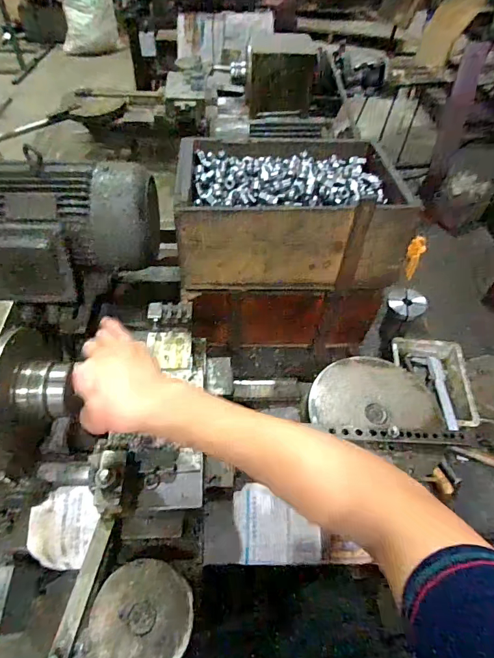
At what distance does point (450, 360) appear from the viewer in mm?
769

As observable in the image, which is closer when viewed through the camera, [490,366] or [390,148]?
[490,366]

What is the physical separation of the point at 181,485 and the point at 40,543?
0.306 metres

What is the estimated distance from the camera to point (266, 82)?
115.0 centimetres

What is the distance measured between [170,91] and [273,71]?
12.01 inches

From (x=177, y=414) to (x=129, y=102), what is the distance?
121.4 centimetres

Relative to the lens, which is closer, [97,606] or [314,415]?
[97,606]

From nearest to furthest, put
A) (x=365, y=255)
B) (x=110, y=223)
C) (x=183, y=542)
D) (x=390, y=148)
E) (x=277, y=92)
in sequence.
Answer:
1. (x=183, y=542)
2. (x=365, y=255)
3. (x=110, y=223)
4. (x=277, y=92)
5. (x=390, y=148)

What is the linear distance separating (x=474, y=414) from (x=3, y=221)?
0.841 m

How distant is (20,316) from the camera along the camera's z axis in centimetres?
63.6

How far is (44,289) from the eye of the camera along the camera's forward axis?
643mm

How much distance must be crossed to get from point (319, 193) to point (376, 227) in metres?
0.097

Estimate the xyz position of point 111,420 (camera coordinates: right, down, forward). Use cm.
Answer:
(-12.0, 8.1, 34.2)

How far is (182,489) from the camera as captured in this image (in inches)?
16.87

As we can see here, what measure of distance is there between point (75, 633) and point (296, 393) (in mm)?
391

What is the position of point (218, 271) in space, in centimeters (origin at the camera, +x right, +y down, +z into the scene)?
(-4.5, -9.1, 61.8)

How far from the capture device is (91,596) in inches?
15.21

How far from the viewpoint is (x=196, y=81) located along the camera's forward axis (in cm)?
111.6

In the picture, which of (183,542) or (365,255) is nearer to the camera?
(183,542)

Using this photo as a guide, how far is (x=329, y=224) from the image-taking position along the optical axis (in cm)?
57.8

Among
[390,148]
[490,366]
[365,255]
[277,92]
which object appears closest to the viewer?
[365,255]

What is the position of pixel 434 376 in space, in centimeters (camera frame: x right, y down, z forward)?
(34.9, 8.9, 74.6)

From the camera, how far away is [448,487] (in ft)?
2.060
